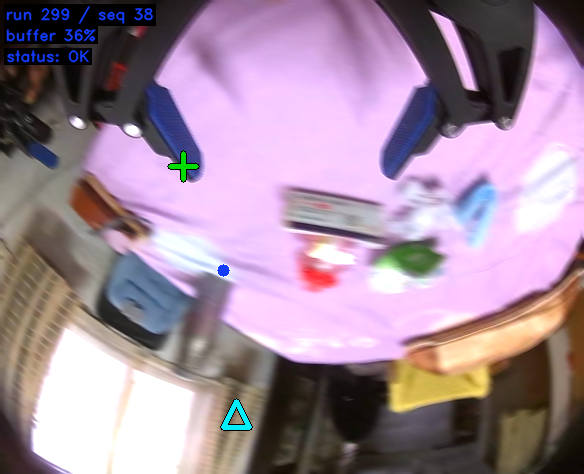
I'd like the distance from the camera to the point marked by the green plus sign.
0.093 m.
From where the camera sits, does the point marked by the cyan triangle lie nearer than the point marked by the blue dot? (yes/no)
No.
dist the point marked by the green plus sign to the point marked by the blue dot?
0.314 m.
